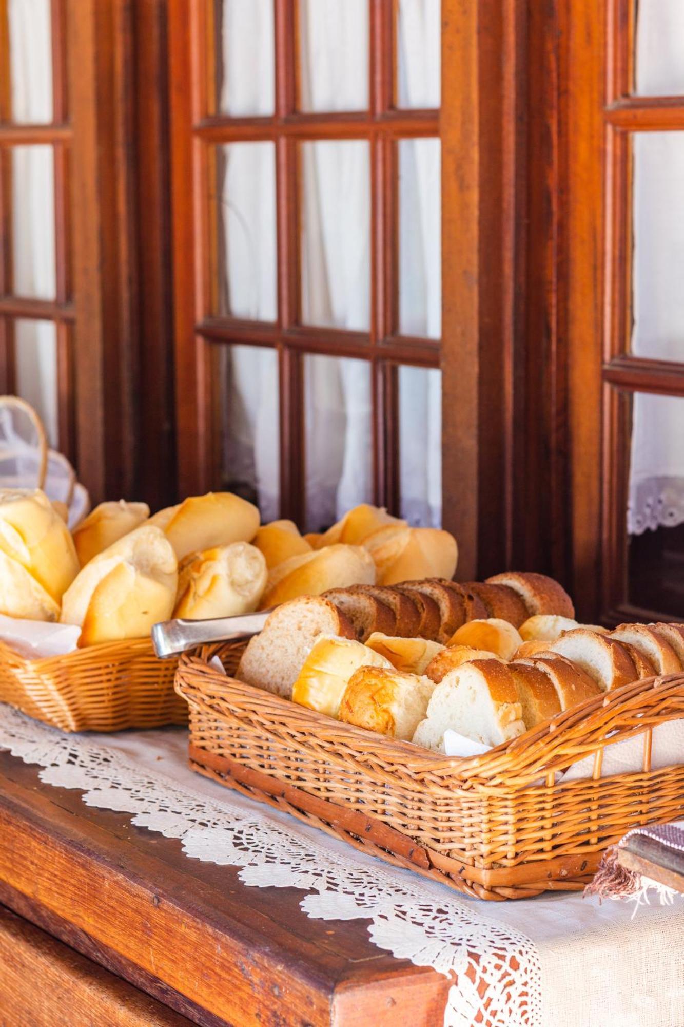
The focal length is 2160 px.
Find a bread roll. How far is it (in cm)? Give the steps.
Position in the image: (123, 588)
Opposite edges: (78, 643), (171, 544)
Size in pixels = sqrt((171 - 78)^2 + (643 - 544)^2) = 136 px
Actual size: about 12.1 cm
Depth = focal length * actual size / size in pixels = 2160 * 12.1 / 136 = 192.2 cm
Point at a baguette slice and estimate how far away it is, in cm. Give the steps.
Position in the image: (290, 643)
Opposite edges: (246, 683), (333, 603)
Size in pixels = sqrt((333 - 246)^2 + (683 - 603)^2) = 118 px
Actual size: about 10.0 cm
Depth = focal length * actual size / size in pixels = 2160 * 10.0 / 118 = 183.1 cm
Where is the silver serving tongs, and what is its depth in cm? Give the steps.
Position in the image: (203, 631)
Opposite edges: (152, 642), (265, 620)
Size in pixels = sqrt((265 - 152)^2 + (642 - 620)^2) = 115 px
Actual size: about 9.8 cm
Depth = focal length * actual size / size in pixels = 2160 * 9.8 / 115 = 184.1 cm
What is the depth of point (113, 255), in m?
2.735
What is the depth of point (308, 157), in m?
2.428
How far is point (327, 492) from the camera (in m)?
2.480
